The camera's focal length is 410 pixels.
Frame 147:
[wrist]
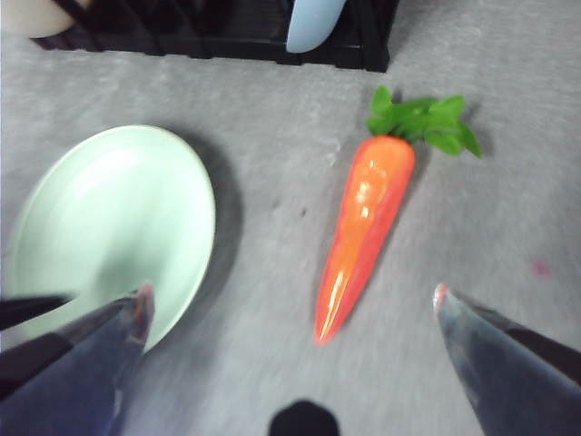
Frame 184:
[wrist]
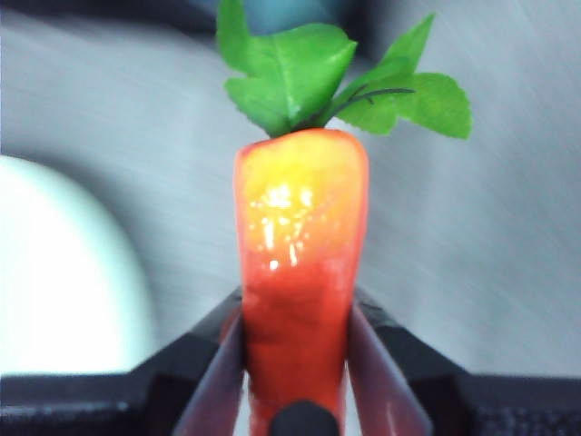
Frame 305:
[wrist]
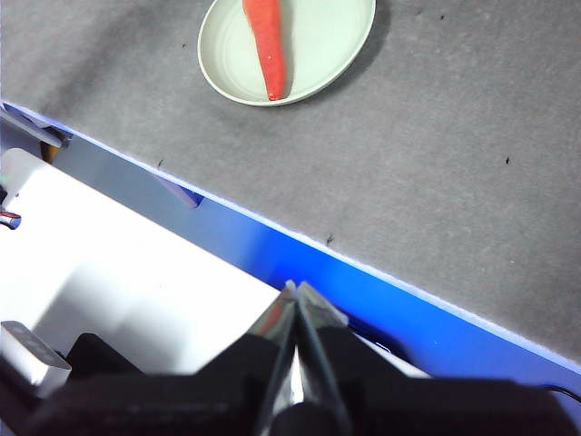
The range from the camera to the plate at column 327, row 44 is 0.43 metres.
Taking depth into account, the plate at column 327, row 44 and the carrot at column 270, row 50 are 0.06 metres apart.
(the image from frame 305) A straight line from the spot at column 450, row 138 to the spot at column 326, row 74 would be 0.14 metres long.
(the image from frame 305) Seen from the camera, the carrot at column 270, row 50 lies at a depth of 0.42 metres.
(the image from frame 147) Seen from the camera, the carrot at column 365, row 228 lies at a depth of 0.26 metres.
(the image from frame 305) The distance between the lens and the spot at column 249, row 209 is 0.40 metres.
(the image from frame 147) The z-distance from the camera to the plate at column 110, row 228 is 0.36 metres.
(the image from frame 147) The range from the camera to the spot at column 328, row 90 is 0.33 metres.
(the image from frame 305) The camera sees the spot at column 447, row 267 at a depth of 0.33 metres.
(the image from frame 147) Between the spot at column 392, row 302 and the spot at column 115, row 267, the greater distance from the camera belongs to the spot at column 115, row 267.
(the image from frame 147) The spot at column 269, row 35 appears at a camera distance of 0.34 metres.
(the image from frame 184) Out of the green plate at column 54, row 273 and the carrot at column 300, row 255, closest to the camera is the carrot.
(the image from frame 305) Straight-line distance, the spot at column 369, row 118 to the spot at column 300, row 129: 0.07 metres.
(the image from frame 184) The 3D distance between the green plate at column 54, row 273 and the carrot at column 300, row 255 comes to 0.16 metres.
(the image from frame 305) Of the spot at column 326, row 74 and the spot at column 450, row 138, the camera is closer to the spot at column 450, row 138.
